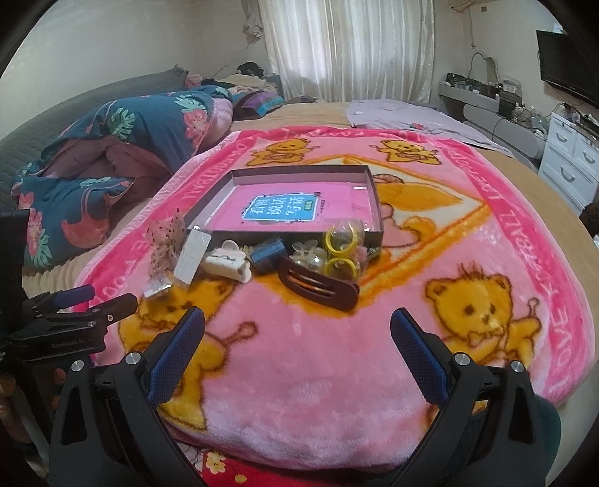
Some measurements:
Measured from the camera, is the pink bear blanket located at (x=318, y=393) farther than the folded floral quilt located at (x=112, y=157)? No
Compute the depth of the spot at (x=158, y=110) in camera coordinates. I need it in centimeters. 49.1 cm
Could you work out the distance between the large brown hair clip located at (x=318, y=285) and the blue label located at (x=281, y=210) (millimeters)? 187 mm
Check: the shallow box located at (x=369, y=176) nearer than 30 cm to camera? No
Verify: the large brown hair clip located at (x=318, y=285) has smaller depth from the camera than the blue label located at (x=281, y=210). Yes
